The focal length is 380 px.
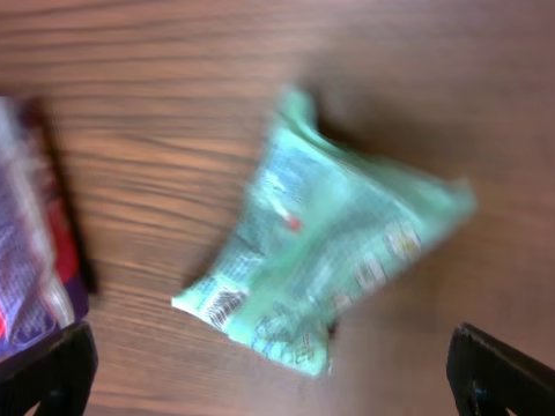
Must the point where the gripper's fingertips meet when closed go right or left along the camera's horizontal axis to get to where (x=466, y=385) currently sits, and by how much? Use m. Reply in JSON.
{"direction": "right", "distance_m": 0.046}

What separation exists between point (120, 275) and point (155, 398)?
91 millimetres

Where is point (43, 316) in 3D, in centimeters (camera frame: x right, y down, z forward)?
(-11.2, 5.2, 17.6)

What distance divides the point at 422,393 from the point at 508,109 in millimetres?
150

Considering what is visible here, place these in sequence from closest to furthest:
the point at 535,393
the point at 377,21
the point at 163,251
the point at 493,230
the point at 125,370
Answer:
the point at 535,393 < the point at 377,21 < the point at 493,230 < the point at 163,251 < the point at 125,370

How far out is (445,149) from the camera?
15.7 cm

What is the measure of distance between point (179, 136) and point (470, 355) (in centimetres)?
14.3

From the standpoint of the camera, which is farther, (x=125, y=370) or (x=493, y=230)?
(x=125, y=370)

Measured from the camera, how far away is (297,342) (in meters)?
0.164

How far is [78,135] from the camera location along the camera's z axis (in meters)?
0.184

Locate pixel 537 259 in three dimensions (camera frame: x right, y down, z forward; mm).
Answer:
(115, 23, 167)

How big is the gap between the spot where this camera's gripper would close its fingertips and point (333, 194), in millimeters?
63

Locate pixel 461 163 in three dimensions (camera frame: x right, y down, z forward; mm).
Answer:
(77, -19, 158)

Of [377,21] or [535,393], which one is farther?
[377,21]

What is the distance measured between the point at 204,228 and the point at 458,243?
0.121 meters

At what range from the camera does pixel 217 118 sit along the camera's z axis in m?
0.169

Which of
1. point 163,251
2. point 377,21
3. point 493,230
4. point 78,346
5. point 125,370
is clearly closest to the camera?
point 78,346

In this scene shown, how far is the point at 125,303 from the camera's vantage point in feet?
0.709

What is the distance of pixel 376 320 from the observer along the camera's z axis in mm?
192

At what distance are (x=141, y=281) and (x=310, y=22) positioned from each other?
6.20 inches

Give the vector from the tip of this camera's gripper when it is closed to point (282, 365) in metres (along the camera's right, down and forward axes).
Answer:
(0.005, 0.055, 0.118)

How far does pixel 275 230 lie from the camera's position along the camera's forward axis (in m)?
0.156

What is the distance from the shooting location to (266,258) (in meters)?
0.162

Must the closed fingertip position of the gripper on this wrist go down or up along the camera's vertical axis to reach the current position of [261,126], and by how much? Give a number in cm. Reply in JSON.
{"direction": "up", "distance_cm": 7.1}

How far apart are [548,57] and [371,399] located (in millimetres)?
184

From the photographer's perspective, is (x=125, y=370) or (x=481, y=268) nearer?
(x=481, y=268)

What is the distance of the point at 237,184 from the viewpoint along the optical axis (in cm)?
17.8
